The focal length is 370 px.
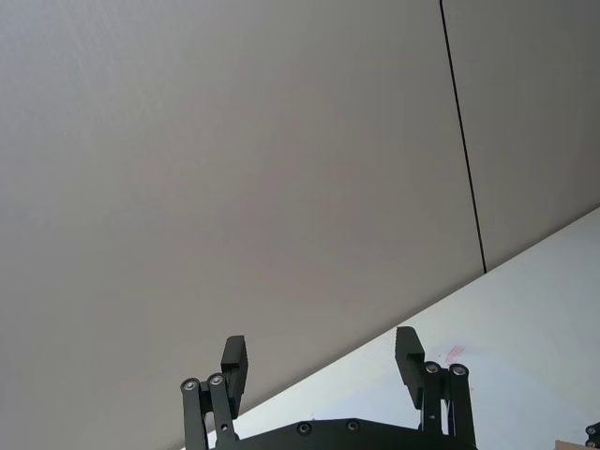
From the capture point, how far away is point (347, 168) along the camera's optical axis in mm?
424

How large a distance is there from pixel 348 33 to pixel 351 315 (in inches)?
12.81

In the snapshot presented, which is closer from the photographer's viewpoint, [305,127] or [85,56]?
[85,56]

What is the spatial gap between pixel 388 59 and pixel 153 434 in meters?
0.48

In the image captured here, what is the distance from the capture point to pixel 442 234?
498mm

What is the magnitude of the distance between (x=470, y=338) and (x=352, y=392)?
0.485 ft

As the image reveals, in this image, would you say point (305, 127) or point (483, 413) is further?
point (305, 127)

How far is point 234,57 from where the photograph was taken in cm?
35.5

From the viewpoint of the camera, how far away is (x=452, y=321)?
45.4 cm

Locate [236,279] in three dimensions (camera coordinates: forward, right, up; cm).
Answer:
(38.7, -6.8, -6.3)

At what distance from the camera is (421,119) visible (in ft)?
1.49

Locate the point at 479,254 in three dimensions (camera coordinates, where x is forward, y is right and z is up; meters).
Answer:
(0.532, 0.258, -0.051)

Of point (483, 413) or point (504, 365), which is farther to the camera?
point (504, 365)

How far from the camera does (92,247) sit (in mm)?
327

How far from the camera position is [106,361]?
1.128 feet

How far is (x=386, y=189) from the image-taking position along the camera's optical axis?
0.45 metres

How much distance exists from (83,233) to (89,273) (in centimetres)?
3.6

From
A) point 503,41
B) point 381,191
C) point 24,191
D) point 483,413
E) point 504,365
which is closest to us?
point 24,191

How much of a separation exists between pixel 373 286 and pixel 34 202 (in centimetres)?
36.4

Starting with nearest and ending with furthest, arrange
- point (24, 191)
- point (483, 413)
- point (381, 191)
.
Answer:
point (24, 191) → point (483, 413) → point (381, 191)

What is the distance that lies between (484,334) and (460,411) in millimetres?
317

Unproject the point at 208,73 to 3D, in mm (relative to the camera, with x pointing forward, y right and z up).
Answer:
(348, -88, 138)

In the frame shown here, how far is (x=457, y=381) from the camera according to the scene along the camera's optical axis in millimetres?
149
